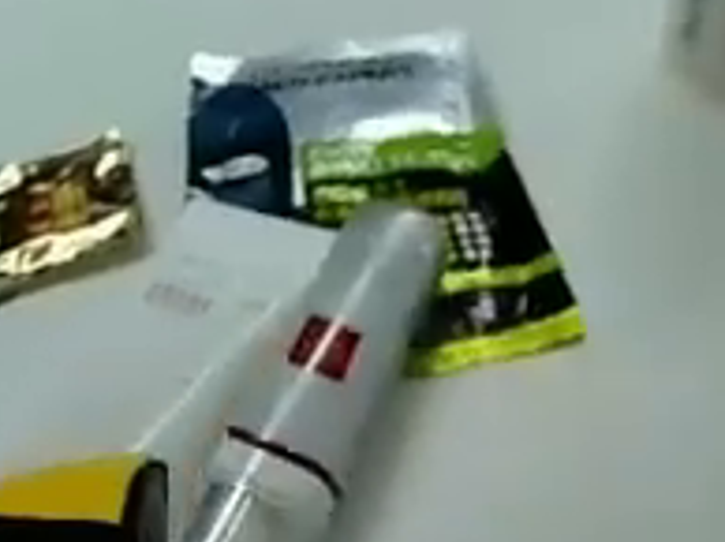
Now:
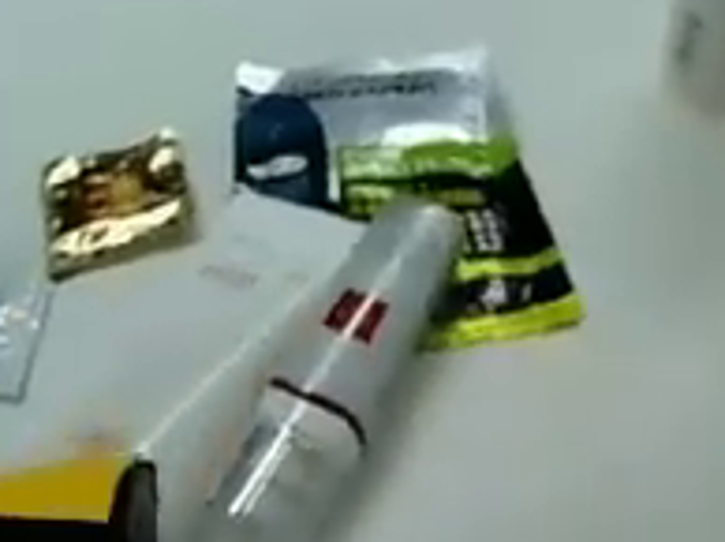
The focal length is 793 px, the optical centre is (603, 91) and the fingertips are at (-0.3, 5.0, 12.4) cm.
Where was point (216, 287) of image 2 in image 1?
[166, 312]
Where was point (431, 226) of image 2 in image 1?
[409, 233]
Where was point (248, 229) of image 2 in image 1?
[200, 246]
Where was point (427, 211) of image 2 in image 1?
[404, 216]
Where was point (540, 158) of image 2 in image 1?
[529, 149]
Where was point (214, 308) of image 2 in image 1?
[166, 336]
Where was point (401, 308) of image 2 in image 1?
[374, 334]
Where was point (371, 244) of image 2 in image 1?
[340, 257]
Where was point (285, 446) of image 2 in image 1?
[244, 503]
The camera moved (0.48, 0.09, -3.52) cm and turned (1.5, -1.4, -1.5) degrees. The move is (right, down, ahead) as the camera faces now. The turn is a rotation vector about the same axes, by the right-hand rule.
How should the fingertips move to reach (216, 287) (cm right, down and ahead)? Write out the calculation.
In image 1: (166, 312)
Lens distortion: too large to triangulate
Estimated depth: about 23.8 cm
Right of the camera: about -13.0 cm
Down from the camera: about 6.6 cm
From the fingertips = (right, down, depth) - fingertips = (-13.0, 6.6, 23.8) - (-0.3, 5.0, 12.4) = (-12.7, 1.6, 11.4) cm
Would the fingertips close on that exact spot? no
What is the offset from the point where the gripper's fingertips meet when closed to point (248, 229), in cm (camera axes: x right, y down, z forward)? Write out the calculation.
In image 1: (200, 246)
Lens distortion: too large to triangulate
Estimated depth: about 26.2 cm
Right of the camera: about -12.8 cm
Down from the camera: about 5.0 cm
From the fingertips = (right, down, depth) - fingertips = (-12.8, 5.0, 26.2) - (-0.3, 5.0, 12.4) = (-12.5, 0.0, 13.8) cm
Would the fingertips close on that exact spot? no
